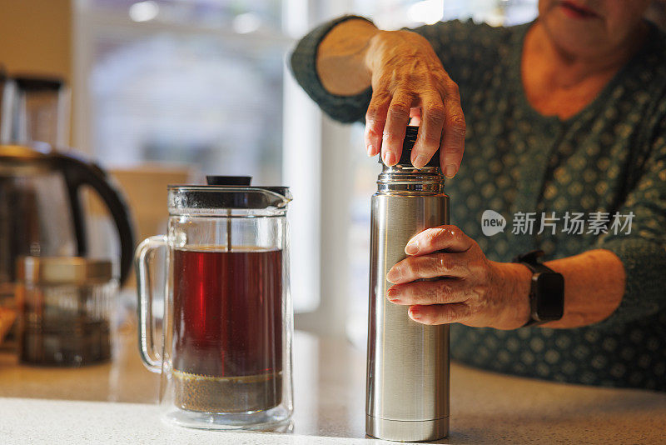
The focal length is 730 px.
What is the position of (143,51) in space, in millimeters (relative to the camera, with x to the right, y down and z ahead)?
(-772, -698, 2965)

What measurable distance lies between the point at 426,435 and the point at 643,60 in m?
0.55

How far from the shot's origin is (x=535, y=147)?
917 mm

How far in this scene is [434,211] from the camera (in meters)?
0.57

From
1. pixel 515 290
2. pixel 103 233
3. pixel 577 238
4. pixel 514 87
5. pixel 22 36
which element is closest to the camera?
pixel 515 290

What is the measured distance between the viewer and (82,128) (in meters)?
2.83

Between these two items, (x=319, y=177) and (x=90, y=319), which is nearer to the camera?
(x=90, y=319)

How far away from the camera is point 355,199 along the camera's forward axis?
345 centimetres

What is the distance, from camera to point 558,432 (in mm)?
660

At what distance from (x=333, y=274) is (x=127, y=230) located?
2.34 meters

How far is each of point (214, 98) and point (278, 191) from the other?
2.60m

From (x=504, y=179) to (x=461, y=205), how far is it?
0.22ft

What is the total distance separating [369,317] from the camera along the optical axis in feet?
1.99

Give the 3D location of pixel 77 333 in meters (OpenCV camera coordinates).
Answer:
(-0.33, 0.14, 0.93)

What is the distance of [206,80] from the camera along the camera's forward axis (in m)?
3.11

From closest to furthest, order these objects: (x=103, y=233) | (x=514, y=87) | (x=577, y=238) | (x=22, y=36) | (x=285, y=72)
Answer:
(x=577, y=238), (x=514, y=87), (x=22, y=36), (x=103, y=233), (x=285, y=72)

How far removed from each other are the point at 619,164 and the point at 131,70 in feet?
8.09

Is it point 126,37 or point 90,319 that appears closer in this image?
point 90,319

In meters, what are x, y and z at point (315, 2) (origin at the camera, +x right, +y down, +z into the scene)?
(-0.08, -1.00, 3.31)

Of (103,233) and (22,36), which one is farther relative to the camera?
(103,233)

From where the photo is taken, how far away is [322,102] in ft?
3.03

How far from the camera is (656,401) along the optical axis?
0.81m

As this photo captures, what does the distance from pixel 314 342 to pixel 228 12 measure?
229 cm
